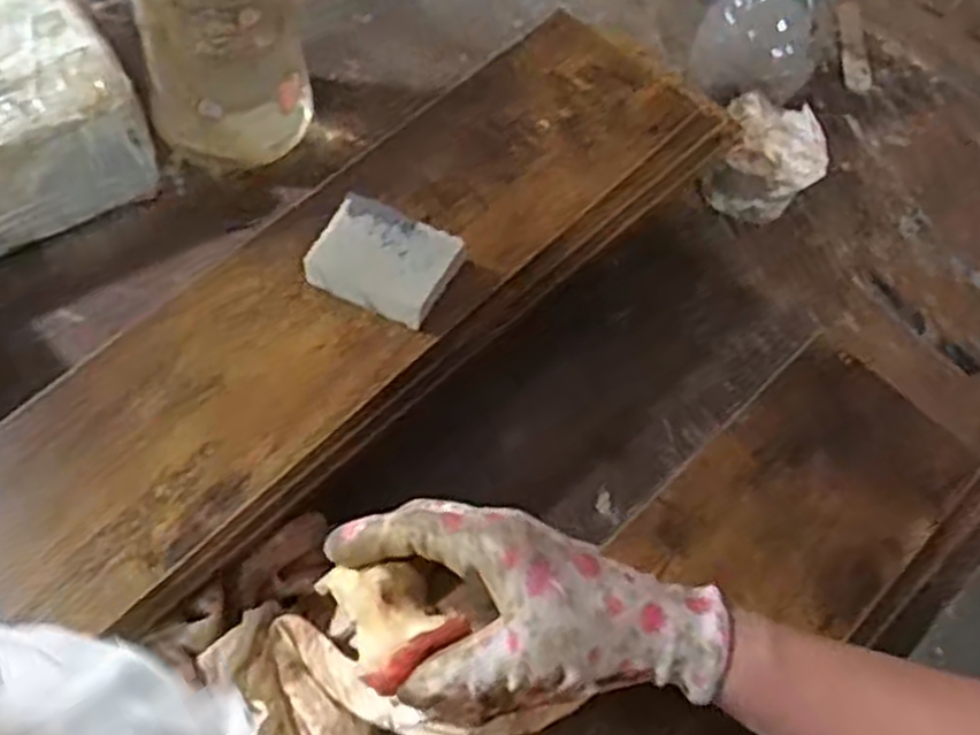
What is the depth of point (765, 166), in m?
0.642
